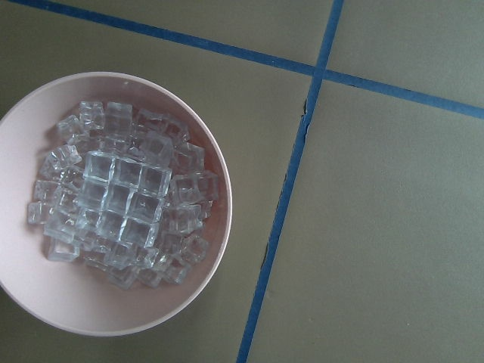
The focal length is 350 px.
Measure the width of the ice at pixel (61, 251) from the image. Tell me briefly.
Probably around 1.8 cm.
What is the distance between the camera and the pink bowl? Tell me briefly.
The depth is 30.3 cm.
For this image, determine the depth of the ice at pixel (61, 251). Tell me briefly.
It's 31.7 cm away.
